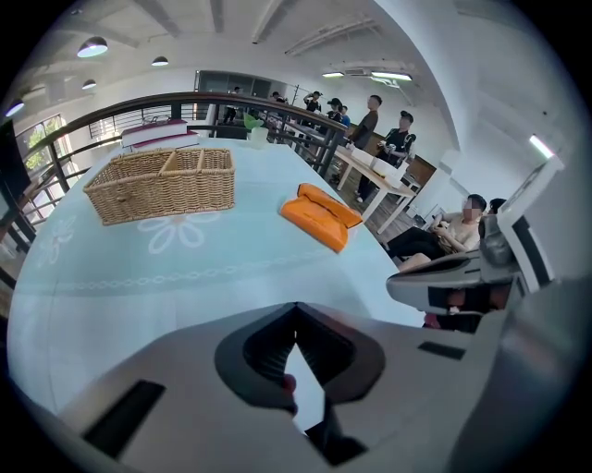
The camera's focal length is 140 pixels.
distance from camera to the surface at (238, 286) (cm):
18.2
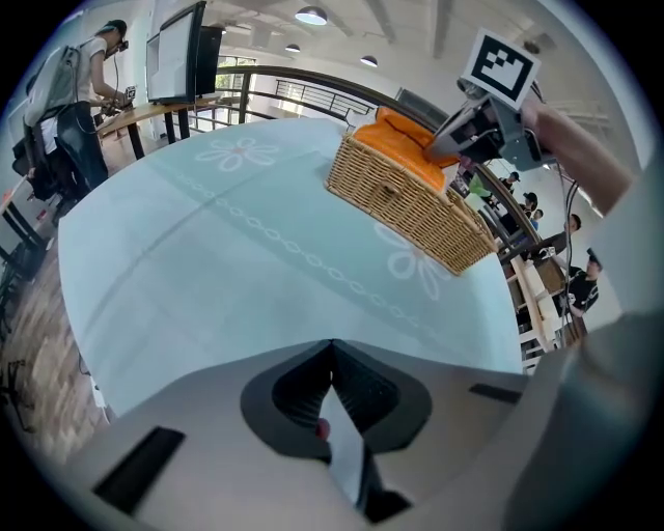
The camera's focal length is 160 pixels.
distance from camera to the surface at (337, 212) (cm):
22.1
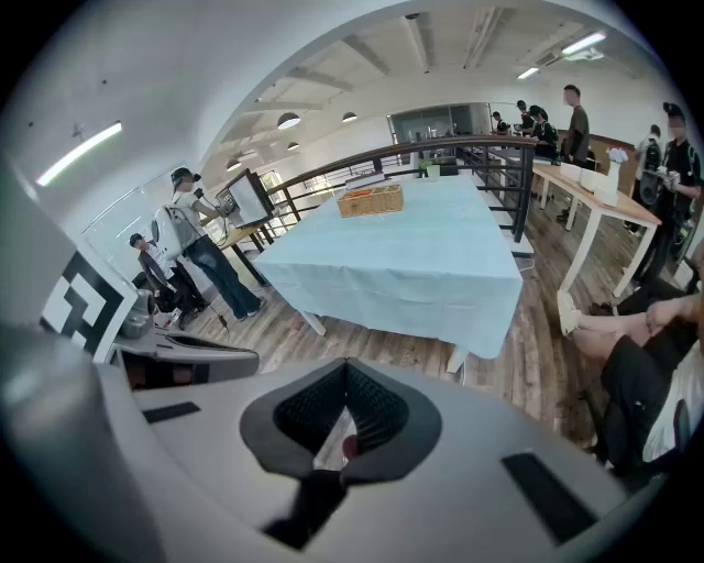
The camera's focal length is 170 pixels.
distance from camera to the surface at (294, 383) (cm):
7.2
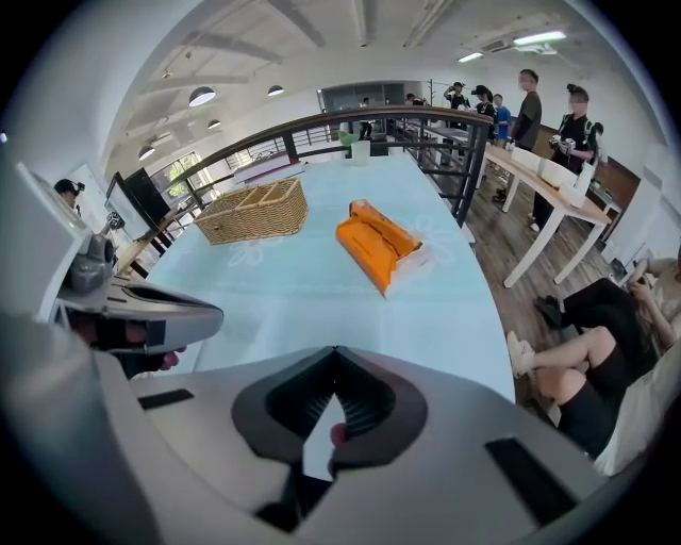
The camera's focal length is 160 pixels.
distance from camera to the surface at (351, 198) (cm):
42.1
